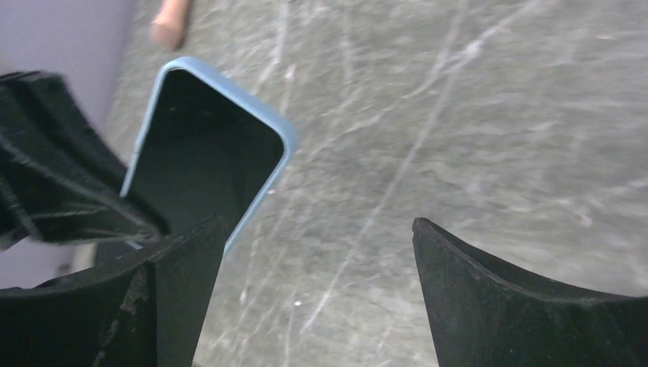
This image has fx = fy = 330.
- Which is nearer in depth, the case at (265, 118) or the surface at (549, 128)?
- Looks like the case at (265, 118).
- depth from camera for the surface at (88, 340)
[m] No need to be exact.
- 0.07 m.
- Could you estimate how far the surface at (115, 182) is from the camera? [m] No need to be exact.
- Depth: 0.22 m.
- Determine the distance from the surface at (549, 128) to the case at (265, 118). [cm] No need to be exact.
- About 25 cm.
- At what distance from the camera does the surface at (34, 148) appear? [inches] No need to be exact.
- Approximately 7 in.
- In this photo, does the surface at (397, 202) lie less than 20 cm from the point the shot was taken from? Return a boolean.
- false
